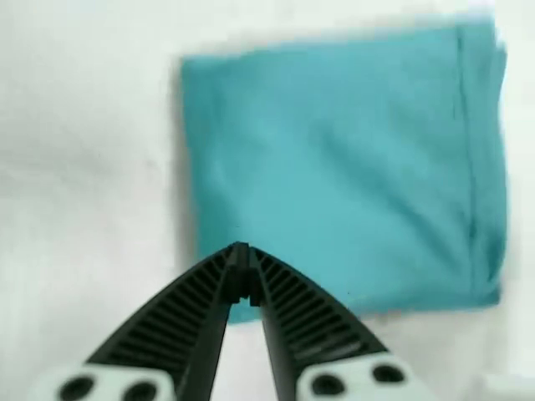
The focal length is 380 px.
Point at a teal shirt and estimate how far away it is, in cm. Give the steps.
Location: (343, 167)
Opposite edges: (190, 181), (504, 162)
Size in pixels = √((504 − 190)² + (181 − 162)²) = 315 px
True size ≈ 18.7 cm
Depth = focal length × true size ÷ size in pixels = 380 × 18.7 ÷ 315 = 22.6 cm
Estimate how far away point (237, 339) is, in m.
0.211
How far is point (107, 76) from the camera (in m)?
0.207
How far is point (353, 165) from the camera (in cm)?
21.3
